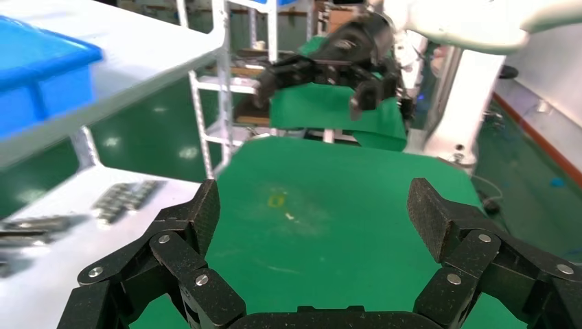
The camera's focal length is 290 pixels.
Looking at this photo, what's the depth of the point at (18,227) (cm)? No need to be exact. Roughly 66 cm.
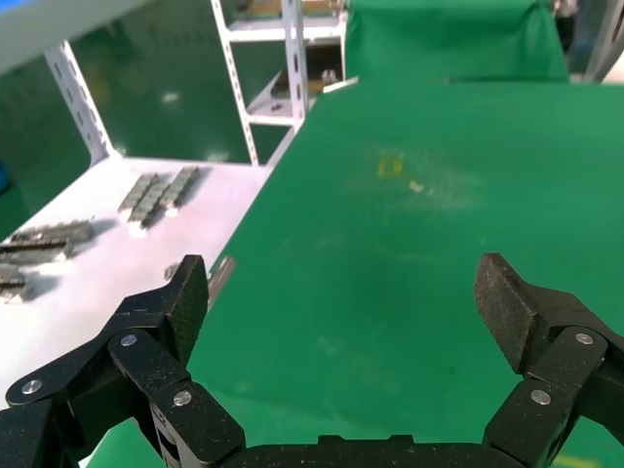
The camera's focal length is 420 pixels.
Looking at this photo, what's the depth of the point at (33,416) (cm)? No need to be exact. Roughly 8 cm.
